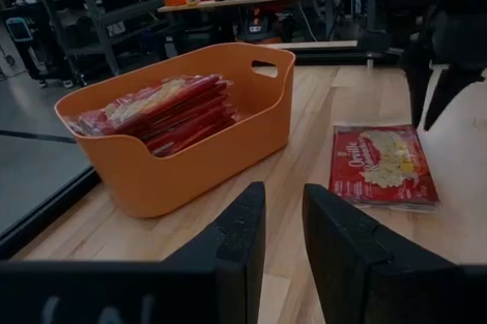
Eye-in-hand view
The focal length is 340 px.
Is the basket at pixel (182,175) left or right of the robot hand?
left
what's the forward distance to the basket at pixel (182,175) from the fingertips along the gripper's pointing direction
approximately 0.230 metres
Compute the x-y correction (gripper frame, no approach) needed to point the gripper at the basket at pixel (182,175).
left: 0.091 metres, then down: 0.103 metres
